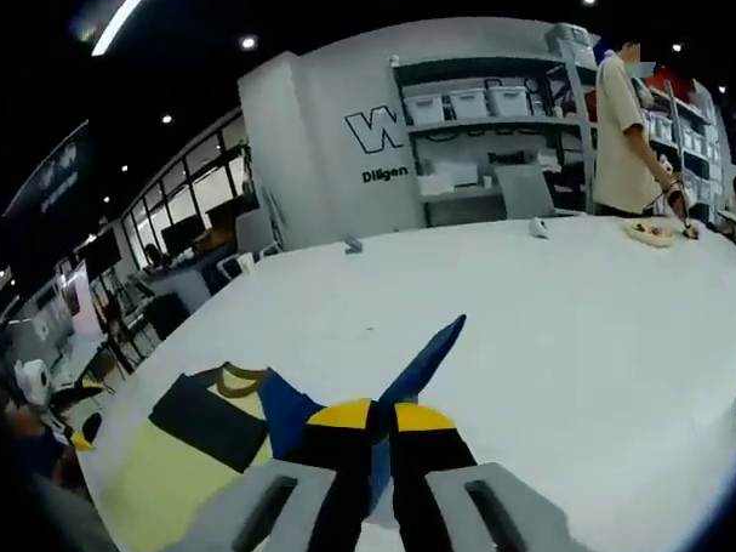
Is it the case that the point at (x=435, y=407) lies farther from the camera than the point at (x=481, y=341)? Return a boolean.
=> false
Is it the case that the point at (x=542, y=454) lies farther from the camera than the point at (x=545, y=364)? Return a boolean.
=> false
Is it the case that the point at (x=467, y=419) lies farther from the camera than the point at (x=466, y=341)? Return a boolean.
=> false
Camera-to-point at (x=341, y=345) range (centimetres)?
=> 27 cm.
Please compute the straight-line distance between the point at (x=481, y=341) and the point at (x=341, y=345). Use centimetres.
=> It's about 15 cm.
